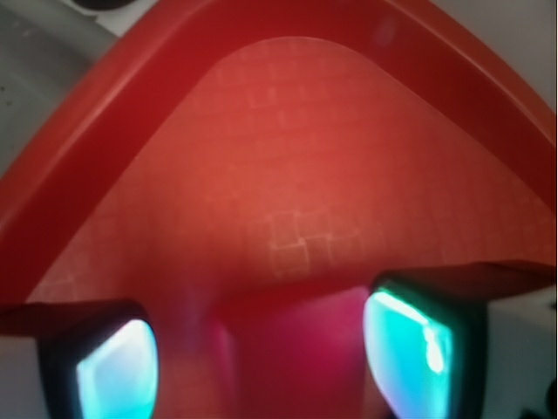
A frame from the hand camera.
### how far away is the spot at (334,221) from the camera in this shot
Answer in cm. Answer in JSON.
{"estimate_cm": 8.5}

### What is the distance between the camera and the spot at (38,147), in cm? Answer in JSON.
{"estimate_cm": 6.5}

### what is distance of the spot at (152,89) to the camera
Answer in cm. Answer in JSON.
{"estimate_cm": 7.7}

### Give the depth of the spot at (316,328) relative to the camera. Answer in cm. Answer in JSON.
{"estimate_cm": 8.1}

### Is the spot at (265,118) in excess of 3.6 centimeters from the lens? Answer in JSON.
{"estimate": true}

### Give me the depth of the spot at (183,271). Answer in cm. Answer in JSON.
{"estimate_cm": 8.2}

